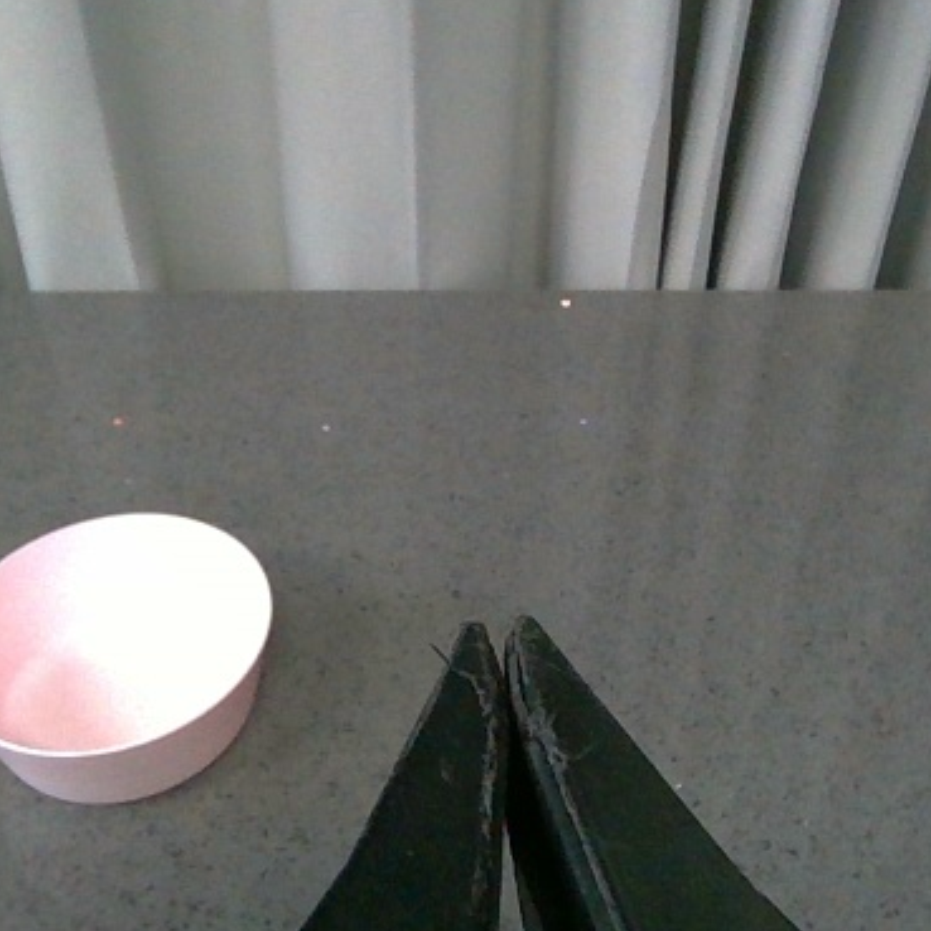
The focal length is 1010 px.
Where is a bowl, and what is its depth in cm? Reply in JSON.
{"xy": [102, 657], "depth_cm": 40.3}
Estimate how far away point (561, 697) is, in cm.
8.5
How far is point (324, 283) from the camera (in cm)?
70.6
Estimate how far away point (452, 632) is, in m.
0.421
